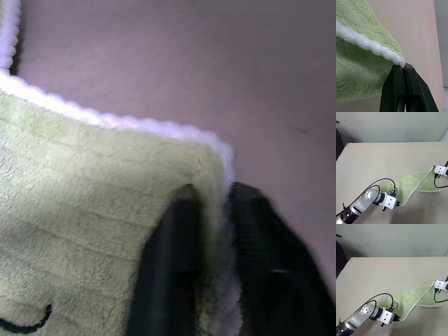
Of the point at (36, 41) and the point at (185, 223), the one in front from the camera's view is the point at (185, 223).
The camera depth at the towel at pixel (65, 196) is 0.102 m.
Between the point at (3, 165) and the point at (160, 47), the nearer to the camera turns out to be the point at (3, 165).
In this image, the depth of the point at (24, 115) is roughly 0.113 m.
Seen from the camera, the point at (171, 113) lies at a depth of 0.118 m.
